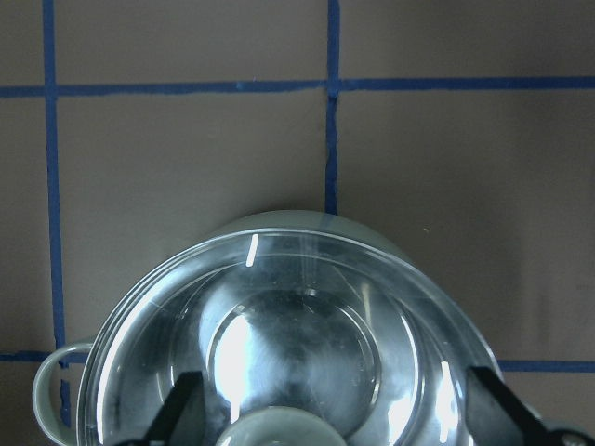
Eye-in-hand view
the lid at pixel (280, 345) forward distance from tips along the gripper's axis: 179 millimetres.
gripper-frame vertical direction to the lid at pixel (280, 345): Down.
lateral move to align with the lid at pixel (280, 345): 28 millimetres to the left.
